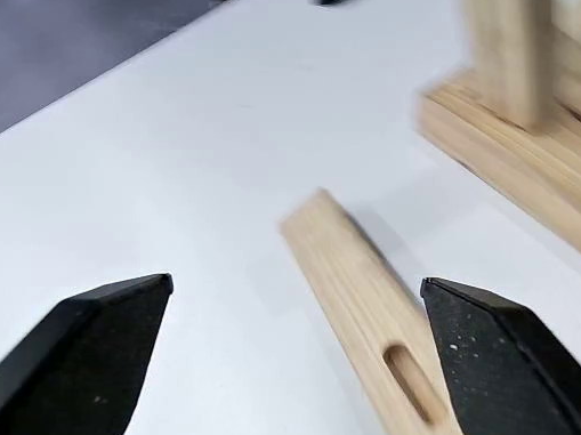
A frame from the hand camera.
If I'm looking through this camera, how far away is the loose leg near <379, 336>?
Approx. 138 millimeters.
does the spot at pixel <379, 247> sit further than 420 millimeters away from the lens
No.
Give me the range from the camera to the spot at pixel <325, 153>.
Approx. 254 millimeters.
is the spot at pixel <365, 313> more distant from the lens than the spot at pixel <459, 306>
Yes.
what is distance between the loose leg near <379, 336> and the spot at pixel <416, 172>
Approx. 119 millimeters.
